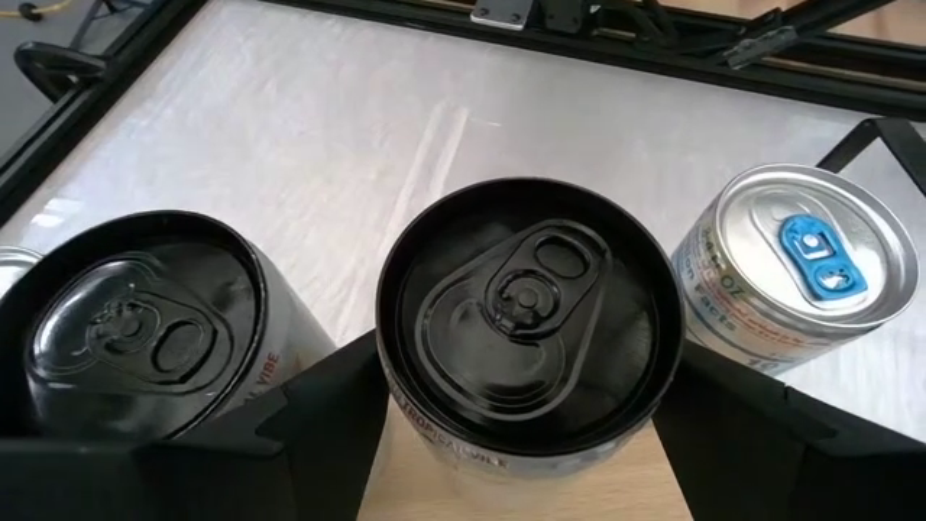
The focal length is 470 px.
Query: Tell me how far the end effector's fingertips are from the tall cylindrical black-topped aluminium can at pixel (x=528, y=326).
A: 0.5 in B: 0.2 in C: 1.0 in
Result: C
